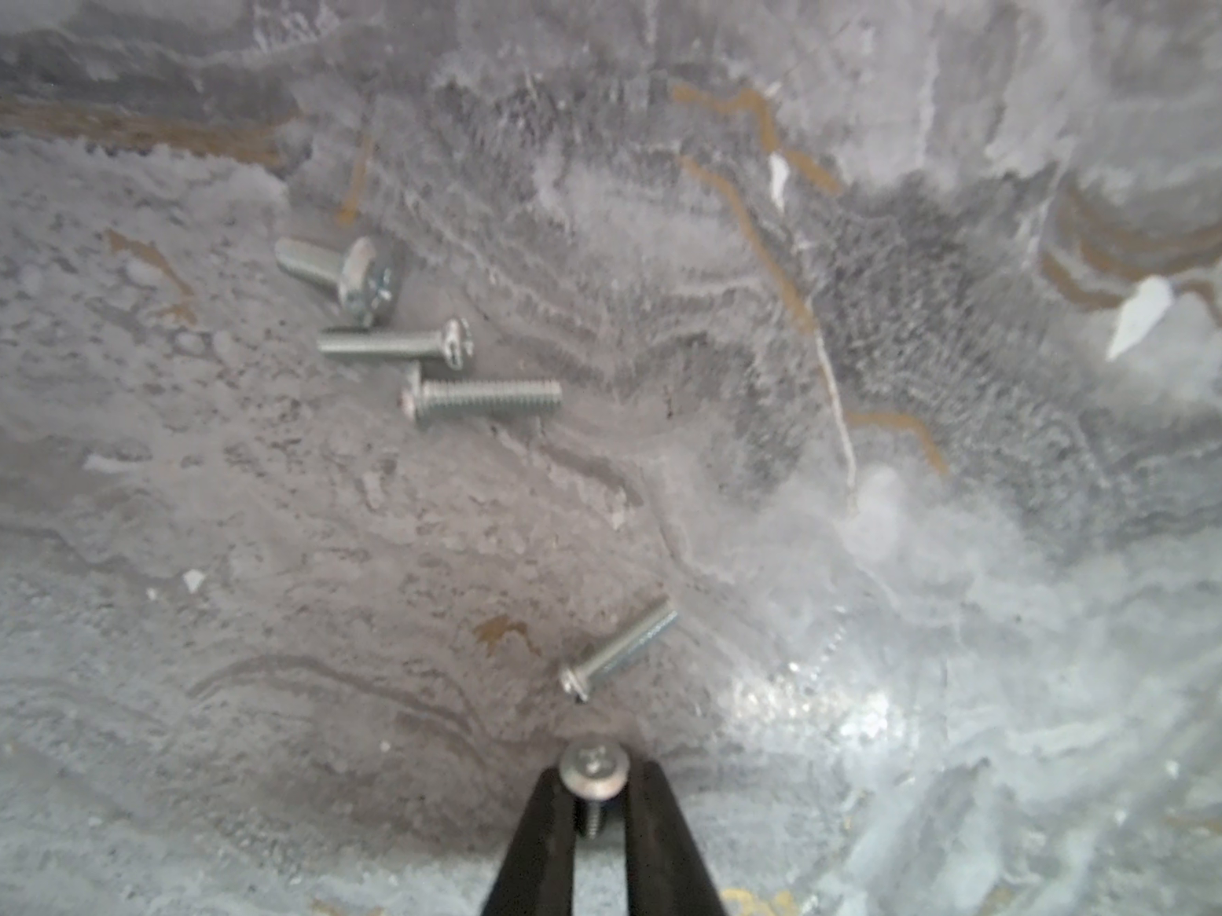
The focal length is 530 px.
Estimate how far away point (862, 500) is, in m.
0.09
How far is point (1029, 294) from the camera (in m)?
0.08
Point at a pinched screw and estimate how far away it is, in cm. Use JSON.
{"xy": [354, 345], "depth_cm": 7.8}
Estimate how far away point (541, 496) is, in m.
0.09
